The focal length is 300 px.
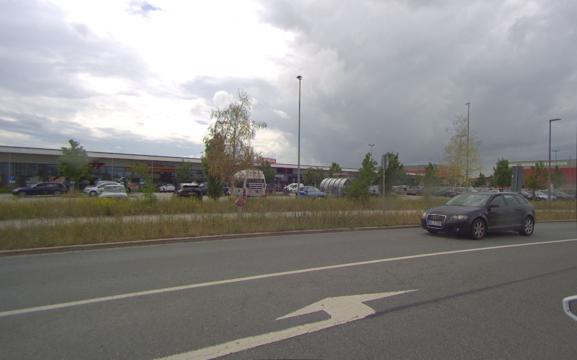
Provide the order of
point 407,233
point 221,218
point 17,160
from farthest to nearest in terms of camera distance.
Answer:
point 17,160
point 221,218
point 407,233

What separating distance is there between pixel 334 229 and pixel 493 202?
17.1 feet

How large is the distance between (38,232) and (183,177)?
51057mm

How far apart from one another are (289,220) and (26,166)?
56.2 meters

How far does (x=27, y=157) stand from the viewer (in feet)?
155

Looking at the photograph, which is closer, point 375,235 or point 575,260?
point 575,260

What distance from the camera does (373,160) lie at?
1751 inches

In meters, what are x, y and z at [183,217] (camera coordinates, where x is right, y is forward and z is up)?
(-3.69, 10.16, -1.17)

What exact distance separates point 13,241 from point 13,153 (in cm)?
5460

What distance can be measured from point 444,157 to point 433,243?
18.5 m

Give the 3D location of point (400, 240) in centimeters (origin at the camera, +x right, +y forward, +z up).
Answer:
(301, 812, -154)

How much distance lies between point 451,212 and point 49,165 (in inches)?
2363

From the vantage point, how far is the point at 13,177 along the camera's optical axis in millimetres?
41702

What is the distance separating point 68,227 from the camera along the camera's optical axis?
748 cm

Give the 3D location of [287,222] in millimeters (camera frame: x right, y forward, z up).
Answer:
(-99, 10082, -1314)

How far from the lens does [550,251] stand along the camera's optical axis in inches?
269

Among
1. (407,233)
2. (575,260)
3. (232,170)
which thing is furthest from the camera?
(232,170)

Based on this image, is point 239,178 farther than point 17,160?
No

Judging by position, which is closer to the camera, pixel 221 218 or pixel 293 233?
pixel 293 233

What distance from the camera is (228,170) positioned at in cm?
1604

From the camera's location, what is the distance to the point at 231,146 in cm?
1538

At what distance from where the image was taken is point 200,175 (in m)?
64.6

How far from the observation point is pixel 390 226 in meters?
11.0
